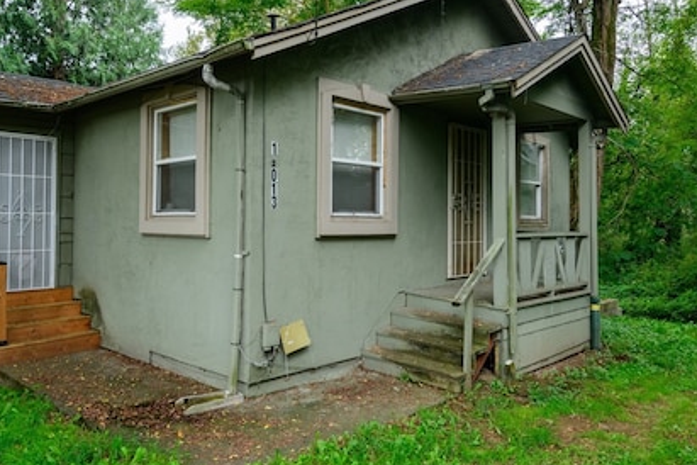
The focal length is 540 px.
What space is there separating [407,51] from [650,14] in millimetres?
12389

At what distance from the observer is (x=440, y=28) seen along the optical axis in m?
7.23

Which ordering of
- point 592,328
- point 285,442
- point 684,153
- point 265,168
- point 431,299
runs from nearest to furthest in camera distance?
1. point 285,442
2. point 265,168
3. point 431,299
4. point 592,328
5. point 684,153

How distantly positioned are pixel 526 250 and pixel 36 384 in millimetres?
5439

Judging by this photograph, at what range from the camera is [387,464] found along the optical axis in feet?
12.8

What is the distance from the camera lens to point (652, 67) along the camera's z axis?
1629 cm

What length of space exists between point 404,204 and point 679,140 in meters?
12.4

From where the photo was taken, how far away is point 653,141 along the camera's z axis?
1456cm

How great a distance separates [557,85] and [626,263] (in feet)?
43.1

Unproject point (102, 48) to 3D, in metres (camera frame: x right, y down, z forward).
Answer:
(-7.73, -5.77, 16.17)

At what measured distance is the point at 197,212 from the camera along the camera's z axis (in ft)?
17.4

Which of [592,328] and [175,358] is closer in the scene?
[175,358]

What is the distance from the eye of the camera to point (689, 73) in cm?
1416

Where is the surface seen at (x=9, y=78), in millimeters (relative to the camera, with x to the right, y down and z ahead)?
(-4874, -2204, 7295)

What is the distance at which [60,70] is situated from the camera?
52.0 ft

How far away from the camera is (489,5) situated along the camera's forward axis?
8271 millimetres

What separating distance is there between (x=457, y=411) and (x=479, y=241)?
345 centimetres

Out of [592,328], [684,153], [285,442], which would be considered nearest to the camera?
[285,442]

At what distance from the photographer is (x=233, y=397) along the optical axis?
502cm

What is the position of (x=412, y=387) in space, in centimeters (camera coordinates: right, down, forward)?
(63, 156, 563)

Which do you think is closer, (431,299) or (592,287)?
(431,299)

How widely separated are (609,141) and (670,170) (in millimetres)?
2372

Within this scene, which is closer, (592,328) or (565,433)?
(565,433)
